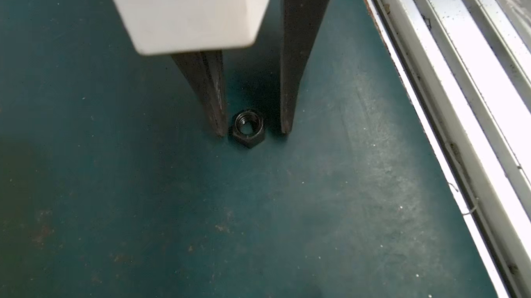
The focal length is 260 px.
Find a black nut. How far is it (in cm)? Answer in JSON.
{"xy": [251, 117], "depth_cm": 17.4}
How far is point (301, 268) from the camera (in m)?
0.15
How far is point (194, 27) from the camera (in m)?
0.07
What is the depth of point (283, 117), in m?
0.16
